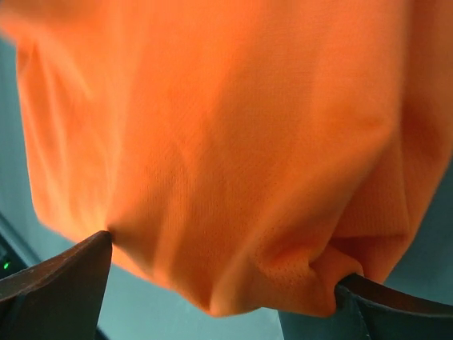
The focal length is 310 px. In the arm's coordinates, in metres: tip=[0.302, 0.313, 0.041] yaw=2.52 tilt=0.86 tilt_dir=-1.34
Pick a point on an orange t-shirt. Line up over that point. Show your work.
Orange t-shirt: pixel (256, 146)
Spot straight below the gripper: (189, 237)
Gap right in the picture: about 0.042 m
Gap up in the picture: about 0.052 m
Picture right, in the arm's axes = (cos(yaw), sin(yaw)) = (cos(2.52), sin(2.52)) = (-0.813, 0.582)
Picture up, in the arm's axes = (-sin(yaw), cos(yaw)) = (-0.582, -0.813)
Move = gap right * picture right + gap up * picture up = 0.042 * (-0.813, 0.582) + 0.052 * (-0.582, -0.813) = (-0.064, -0.018) m
New position = tip + move = (0.302, 0.313) + (-0.064, -0.018) = (0.238, 0.295) m
Distance to move = sqrt((-0.064)^2 + (-0.018)^2) = 0.066 m
Lined up already (within 0.02 m)? 0.066 >= 0.02, so no
